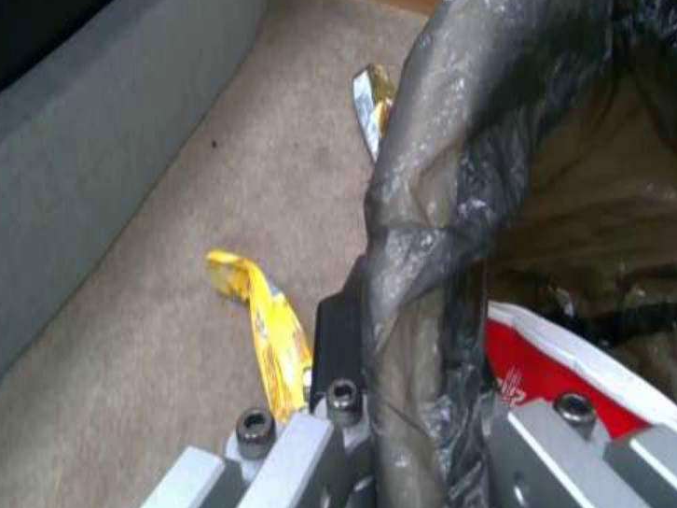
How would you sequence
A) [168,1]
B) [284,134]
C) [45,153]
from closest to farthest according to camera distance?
[45,153] → [168,1] → [284,134]

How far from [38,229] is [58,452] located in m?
0.162

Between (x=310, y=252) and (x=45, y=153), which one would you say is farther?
(x=310, y=252)

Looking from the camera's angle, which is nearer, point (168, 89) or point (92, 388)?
point (92, 388)

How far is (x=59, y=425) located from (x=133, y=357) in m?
0.082

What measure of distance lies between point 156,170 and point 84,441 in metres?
0.276

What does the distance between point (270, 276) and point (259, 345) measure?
91mm

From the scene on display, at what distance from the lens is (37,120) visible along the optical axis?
41.6 centimetres

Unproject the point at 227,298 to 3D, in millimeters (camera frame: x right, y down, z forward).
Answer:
(-131, 40, 546)

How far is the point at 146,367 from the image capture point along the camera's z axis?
49.1cm

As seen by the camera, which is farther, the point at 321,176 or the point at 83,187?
the point at 321,176

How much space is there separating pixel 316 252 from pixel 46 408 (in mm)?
316

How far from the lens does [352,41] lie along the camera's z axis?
874mm

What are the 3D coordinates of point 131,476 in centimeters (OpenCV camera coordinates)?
(-19.6, 15.8, 43.2)

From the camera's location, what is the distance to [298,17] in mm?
905

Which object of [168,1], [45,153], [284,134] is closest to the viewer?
[45,153]

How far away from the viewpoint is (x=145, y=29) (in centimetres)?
52.5

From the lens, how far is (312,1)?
941 millimetres

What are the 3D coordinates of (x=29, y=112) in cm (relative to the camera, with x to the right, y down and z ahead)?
(-27.3, -9.3, 40.9)

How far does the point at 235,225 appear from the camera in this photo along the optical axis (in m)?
0.602

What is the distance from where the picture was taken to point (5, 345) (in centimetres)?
45.3

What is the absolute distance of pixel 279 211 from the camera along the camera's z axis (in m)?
0.623
